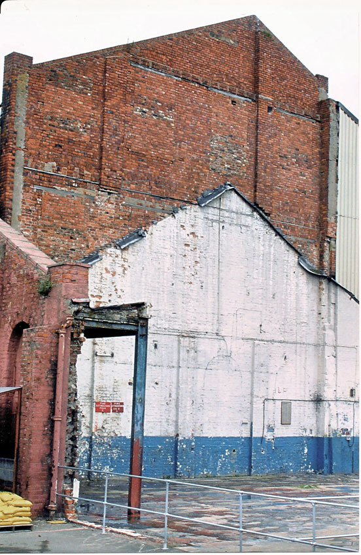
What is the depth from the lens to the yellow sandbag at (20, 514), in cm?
1177.3
